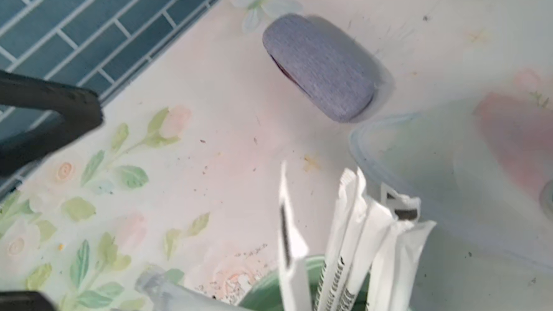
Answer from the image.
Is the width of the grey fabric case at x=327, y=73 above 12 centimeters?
no
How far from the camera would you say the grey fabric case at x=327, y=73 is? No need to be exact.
About 0.44 meters.
